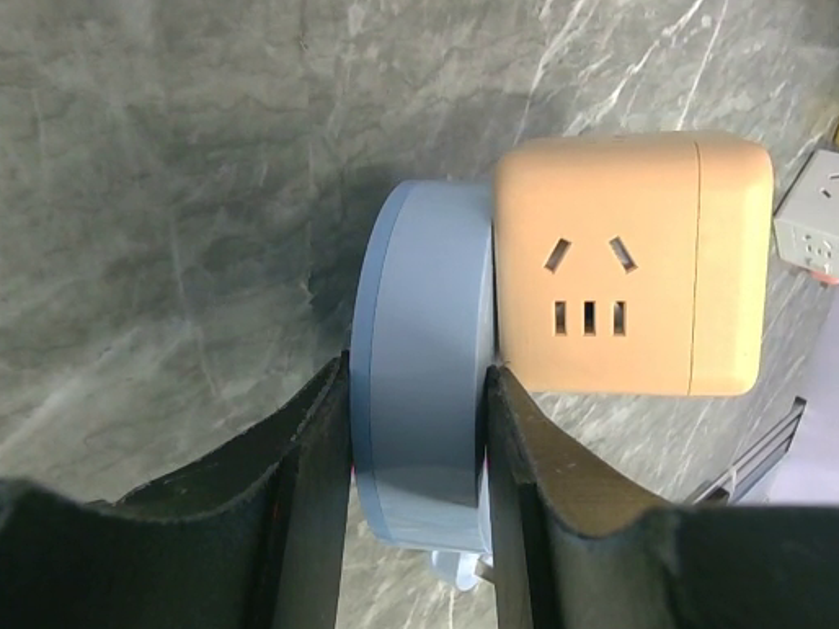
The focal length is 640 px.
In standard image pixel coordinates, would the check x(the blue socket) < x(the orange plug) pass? yes
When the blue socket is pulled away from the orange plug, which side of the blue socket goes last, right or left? right
